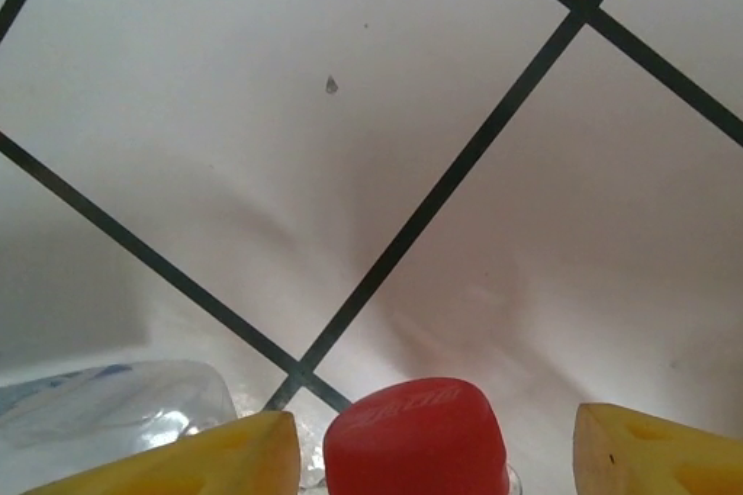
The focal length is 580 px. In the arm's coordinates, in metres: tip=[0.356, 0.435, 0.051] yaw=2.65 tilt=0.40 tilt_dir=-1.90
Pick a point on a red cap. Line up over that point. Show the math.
Red cap: pixel (417, 459)
Going straight down, the gripper lands at: (433, 436)
Error right in the image ~ -0.001 m
Error up in the image ~ 0.000 m
Image right, in the arm's axes = (cos(yaw), sin(yaw)) = (cos(2.65), sin(2.65)) = (-0.882, 0.472)
Image up, in the arm's axes = (-sin(yaw), cos(yaw)) = (-0.472, -0.882)
Move = error right * image right + error up * image up = -0.001 * (-0.882, 0.472) + 0.000 * (-0.472, -0.882) = (0.001, 0.000) m
Target = tip + move = (0.356, 0.435) + (0.001, 0.000) = (0.357, 0.435) m
Distance to move = sqrt(0.001**2 + 0.000**2) = 0.001 m
Lined up before the move (within 0.02 m)? 0.001 < 0.02, so yes
